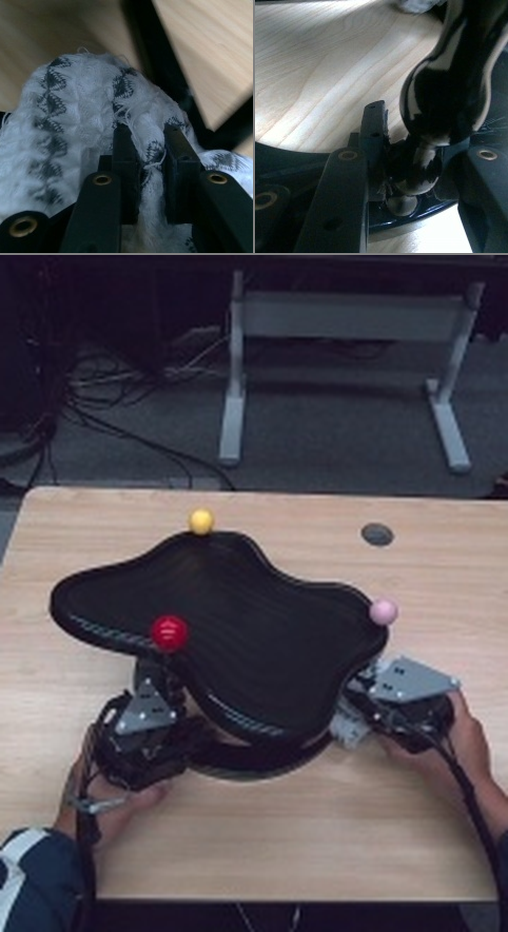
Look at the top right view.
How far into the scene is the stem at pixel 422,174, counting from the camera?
Approx. 8 centimetres.
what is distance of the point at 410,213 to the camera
Approx. 9 centimetres.
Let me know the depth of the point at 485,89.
Approx. 6 centimetres.
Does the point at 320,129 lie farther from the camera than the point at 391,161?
Yes.
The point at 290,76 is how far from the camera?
Approx. 15 centimetres.
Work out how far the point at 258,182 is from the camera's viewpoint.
Approx. 10 centimetres.
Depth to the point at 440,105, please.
Approx. 6 centimetres.
